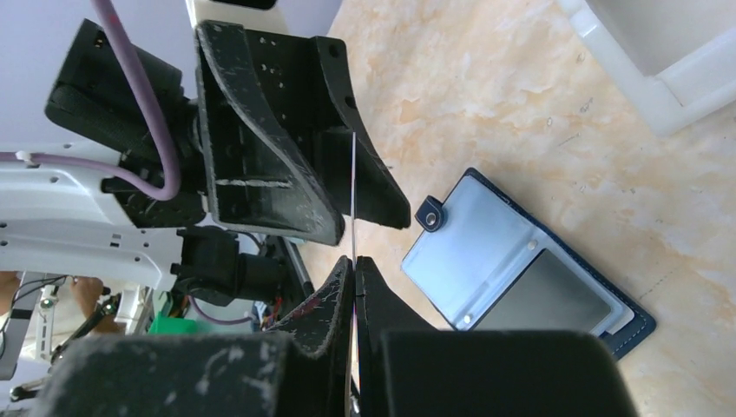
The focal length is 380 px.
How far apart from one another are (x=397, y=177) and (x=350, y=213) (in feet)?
0.641

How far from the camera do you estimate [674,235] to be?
0.195 metres

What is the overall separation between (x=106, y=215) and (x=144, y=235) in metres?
0.115

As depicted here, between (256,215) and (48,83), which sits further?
(48,83)

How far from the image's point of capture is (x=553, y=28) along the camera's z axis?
0.284 metres

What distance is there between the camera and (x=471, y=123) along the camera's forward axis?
328 mm

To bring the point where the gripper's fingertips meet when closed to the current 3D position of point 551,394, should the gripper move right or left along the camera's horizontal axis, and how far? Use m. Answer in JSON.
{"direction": "right", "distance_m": 0.019}

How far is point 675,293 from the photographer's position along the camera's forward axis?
0.619 feet

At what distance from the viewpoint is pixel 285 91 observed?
8.35 inches

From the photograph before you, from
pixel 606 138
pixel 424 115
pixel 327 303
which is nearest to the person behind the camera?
pixel 327 303

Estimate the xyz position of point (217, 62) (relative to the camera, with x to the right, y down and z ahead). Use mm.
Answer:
(-69, -68, 171)

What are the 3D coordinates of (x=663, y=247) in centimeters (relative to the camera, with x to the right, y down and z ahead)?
(15.7, 1.9, 19.7)

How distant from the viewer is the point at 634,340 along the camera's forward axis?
0.640 feet

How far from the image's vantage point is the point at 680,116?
0.177 m

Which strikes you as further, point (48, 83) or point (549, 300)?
point (48, 83)

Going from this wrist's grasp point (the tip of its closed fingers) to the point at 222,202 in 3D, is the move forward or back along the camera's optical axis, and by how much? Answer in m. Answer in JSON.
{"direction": "forward", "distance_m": 0.043}

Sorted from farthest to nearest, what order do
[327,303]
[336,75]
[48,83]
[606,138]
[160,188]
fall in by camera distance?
[48,83]
[160,188]
[606,138]
[336,75]
[327,303]

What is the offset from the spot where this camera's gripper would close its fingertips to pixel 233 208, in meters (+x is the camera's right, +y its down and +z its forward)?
(-0.066, -0.022, 0.046)

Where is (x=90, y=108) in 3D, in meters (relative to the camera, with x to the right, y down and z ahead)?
(-0.164, -0.061, 0.219)

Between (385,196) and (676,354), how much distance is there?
163 mm

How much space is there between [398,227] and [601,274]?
12.9 cm

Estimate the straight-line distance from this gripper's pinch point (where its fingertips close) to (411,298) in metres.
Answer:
0.202

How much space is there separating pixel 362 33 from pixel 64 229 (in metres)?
0.437

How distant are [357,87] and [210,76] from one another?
35.4 cm

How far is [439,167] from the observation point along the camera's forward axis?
347 mm

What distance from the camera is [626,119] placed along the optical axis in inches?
8.93

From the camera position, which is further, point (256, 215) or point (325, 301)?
point (256, 215)
